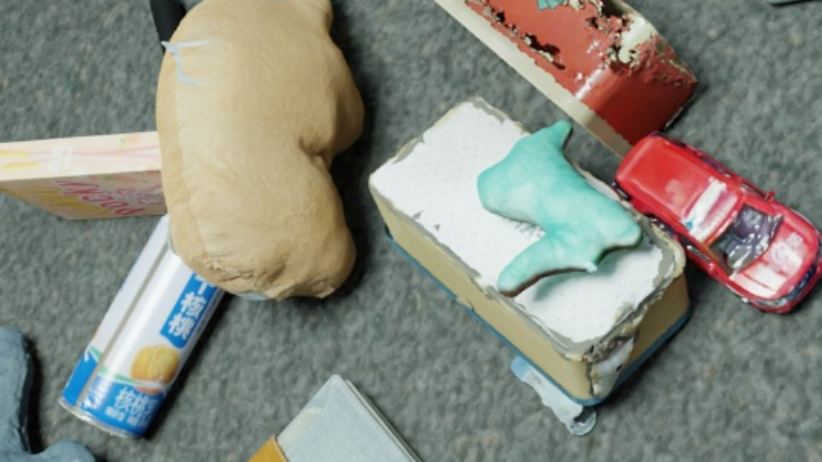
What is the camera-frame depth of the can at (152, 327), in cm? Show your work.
Opposite edges: (169, 217), (64, 407)
Physical size parallel to the image plane ≈ 12.7 cm
Size in pixels = √((169 - 64)² + (407 - 217)²) = 217 px
Focal length ≈ 1410 px
Distance from the camera = focal length × physical size / size in pixels = 1410 × 12.7 / 217 = 82.5 cm
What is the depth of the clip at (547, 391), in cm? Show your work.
Opposite edges: (509, 367), (592, 429)
Physical size parallel to the image plane ≈ 5.4 cm
Size in pixels = √((592 - 509)² + (429 - 367)²) = 104 px
Distance from the camera = focal length × physical size / size in pixels = 1410 × 5.4 / 104 = 73.2 cm
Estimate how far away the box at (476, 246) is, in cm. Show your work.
Opposite edges: (414, 140), (658, 349)
Physical size parallel to the image plane ≈ 16.7 cm
Size in pixels = √((658 - 414)² + (349 - 140)²) = 321 px
Distance from the camera = focal length × physical size / size in pixels = 1410 × 16.7 / 321 = 73.4 cm
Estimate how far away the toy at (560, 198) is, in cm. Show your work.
Opposite edges: (497, 289), (629, 212)
Physical size parallel to the image plane ≈ 7.4 cm
Size in pixels = √((629 - 497)² + (289 - 212)²) = 153 px
Distance from the camera = focal length × physical size / size in pixels = 1410 × 7.4 / 153 = 68.2 cm
